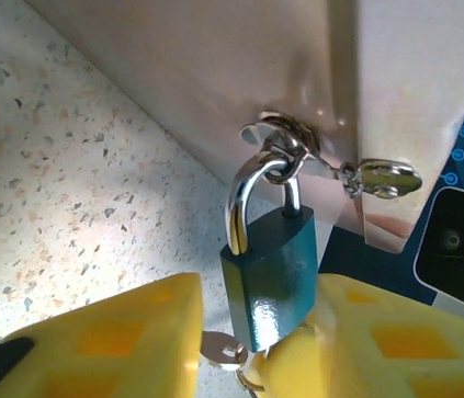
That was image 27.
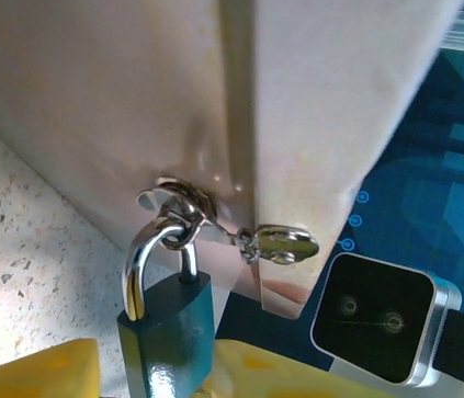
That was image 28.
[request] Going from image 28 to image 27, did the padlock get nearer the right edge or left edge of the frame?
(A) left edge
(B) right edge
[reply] B
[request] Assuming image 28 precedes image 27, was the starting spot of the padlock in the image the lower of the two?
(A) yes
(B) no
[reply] A
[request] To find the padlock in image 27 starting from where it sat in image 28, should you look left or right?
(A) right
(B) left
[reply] A
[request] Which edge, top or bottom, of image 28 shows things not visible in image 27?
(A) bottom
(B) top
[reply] B
